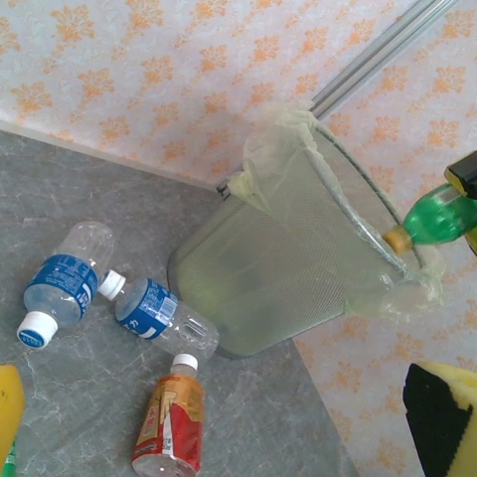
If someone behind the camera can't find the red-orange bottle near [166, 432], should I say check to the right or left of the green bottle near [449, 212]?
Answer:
Left
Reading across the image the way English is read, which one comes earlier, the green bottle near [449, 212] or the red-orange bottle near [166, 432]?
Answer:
The red-orange bottle
